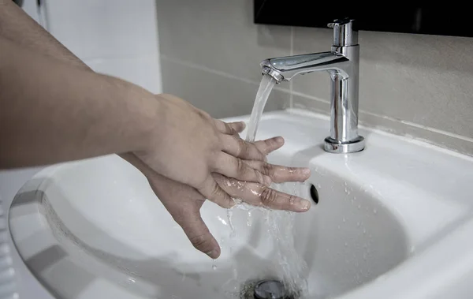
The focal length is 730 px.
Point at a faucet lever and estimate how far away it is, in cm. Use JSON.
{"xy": [344, 32], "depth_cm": 94.3}
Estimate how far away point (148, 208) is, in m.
1.07
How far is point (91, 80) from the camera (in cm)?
67.5
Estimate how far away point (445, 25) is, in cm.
90.1
